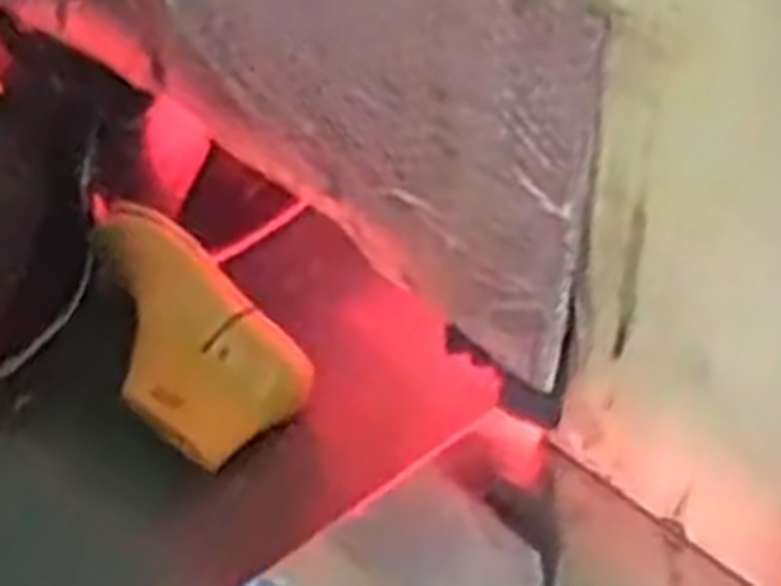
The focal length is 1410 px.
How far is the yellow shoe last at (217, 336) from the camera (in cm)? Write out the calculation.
Edges: (97, 217), (291, 419)
True size: about 19.5 cm
Apparent size = sqrt((291 - 97)^2 + (419 - 217)^2) = 280 px
Depth = focal length * true size / apparent size = 1410 * 19.5 / 280 = 98.2 cm
